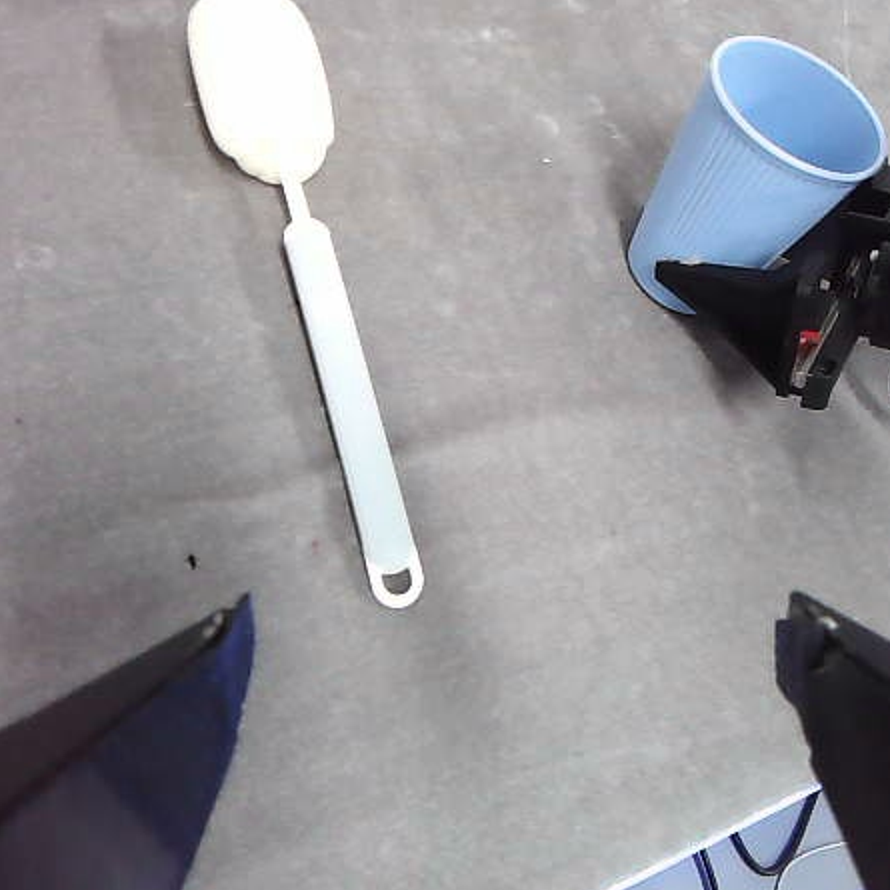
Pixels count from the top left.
distance gripper fingertips→the brush at pixel (333, 363)? (Unit: centimeters) Leave out the unit. 24.1
Is the gap between the fingertips and the cup at pixel (765, 151) smaller than 11 centimeters? (Y/N) N.
